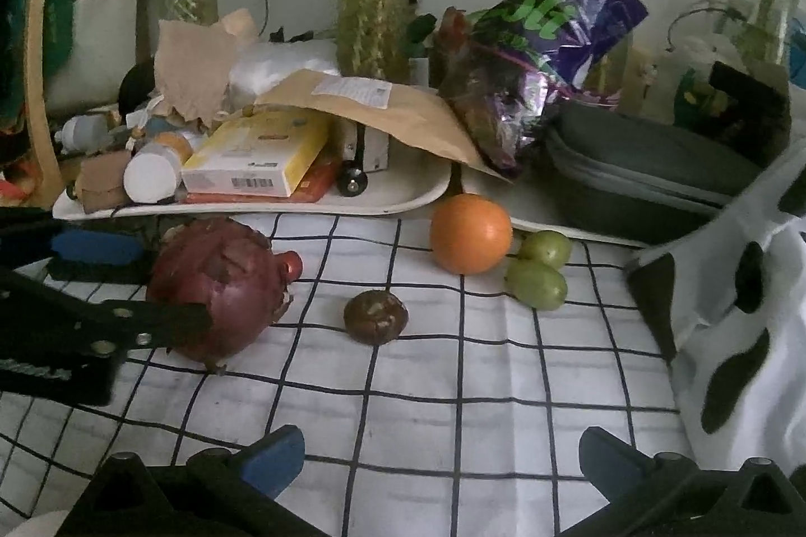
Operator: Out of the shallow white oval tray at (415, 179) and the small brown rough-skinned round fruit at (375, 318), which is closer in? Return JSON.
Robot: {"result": "small brown rough-skinned round fruit"}
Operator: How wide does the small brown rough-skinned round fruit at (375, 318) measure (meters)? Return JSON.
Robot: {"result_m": 0.035}
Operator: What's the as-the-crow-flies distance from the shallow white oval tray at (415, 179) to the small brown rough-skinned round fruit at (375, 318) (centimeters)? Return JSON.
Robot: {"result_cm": 16.5}
